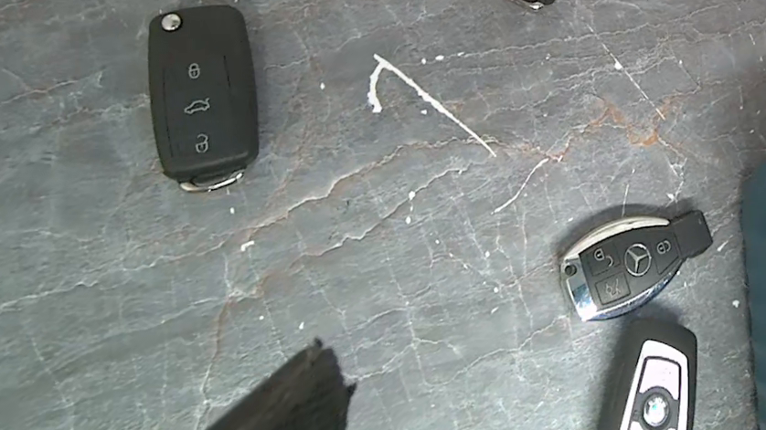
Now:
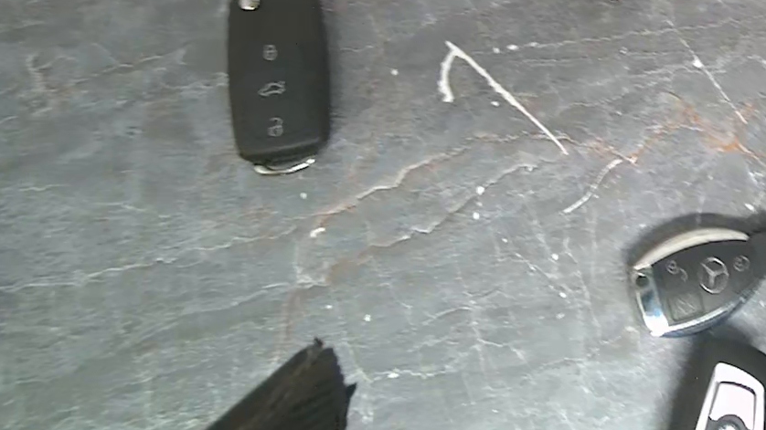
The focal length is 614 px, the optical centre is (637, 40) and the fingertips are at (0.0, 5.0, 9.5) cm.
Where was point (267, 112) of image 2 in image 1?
[192, 129]
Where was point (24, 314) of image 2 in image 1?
out of view
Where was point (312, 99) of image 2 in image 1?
[239, 115]
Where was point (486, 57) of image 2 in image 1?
[414, 68]
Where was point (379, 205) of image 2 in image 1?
[310, 216]
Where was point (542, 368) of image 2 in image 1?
[478, 361]
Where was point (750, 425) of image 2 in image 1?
[676, 395]
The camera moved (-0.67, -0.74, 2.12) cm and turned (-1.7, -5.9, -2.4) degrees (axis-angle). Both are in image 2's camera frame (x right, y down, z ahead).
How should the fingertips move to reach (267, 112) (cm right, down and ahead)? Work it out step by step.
In image 1: (192, 129)
Lens distortion: small
Without the rotation = (192, 129) rotated by (1.7, 5.9, 2.4) degrees = (281, 89)
Disparity in y = 89 - 112 = -23 px
Pixels from centre = 89 - 40 = 49 px
Depth = (focal length * move down - pixels from centre * move ahead) / disparity = (614 * (-0.74) - 49 * 2.12) / (-23) = (-454.36 - 103.88) / (-23) = -558.24 / (-23) = 24.3 cm
Right of the camera ≈ -14.7 cm
Down from the camera ≈ 2.7 cm
From the fingertips = (right, down, depth) - fingertips = (-14.7, 2.7, 24.3) - (0.0, 5.0, 9.5) = (-14.7, -2.3, 14.8) cm
Would closing now pinch that exact spot? no
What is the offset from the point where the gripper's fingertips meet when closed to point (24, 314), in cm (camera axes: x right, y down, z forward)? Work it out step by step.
In image 1: out of view, so can't triangulate
Depth by eye ≈ 21.1 cm
Right of the camera ≈ -21.1 cm
Down from the camera ≈ 8.9 cm
From the fingertips = (right, down, depth) - fingertips = (-21.1, 8.9, 21.1) - (0.0, 5.0, 9.5) = (-21.1, 3.9, 11.6) cm
Would closing now pinch that exact spot? no
